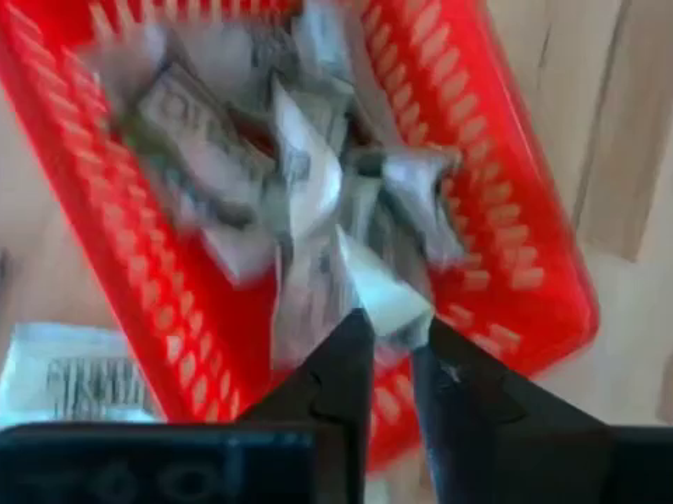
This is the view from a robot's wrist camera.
[request] Between the point at column 483, row 262 and the point at column 111, row 156, what's closest to the camera? Answer in a sentence.
[reply] It looks like the point at column 111, row 156 is nearer.
[request] How far from the camera would you say the point at column 325, row 298 is? Roughly is fine. Tell me briefly.
[reply] Estimated at 147 mm.
[request] How far is the point at column 565, row 158 from where the picture was taken? Roughly is fine. Tell me briefly.
[reply] Close to 192 mm.
[request] Camera-to-point at column 105, row 412 range? Roughly is fine. Tell me briefly.
[reply] Around 145 mm.
[request] What's the range from the camera to the point at column 513, row 277? Roughly is fine. Tell me briefly.
[reply] The depth is 144 mm.
[request] Estimate the distance from the camera to the point at column 358, row 49. Roughly is fine. Tell me briefly.
[reply] About 154 mm from the camera.
[request] how far the point at column 325, row 298 from the point at column 565, row 158
Roughly is fine. Tell me briefly.
[reply] roughly 125 mm
